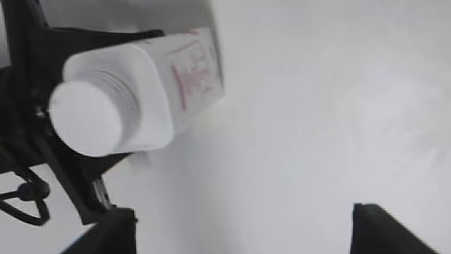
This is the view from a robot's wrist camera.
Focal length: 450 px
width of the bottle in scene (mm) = 55
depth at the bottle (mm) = 218
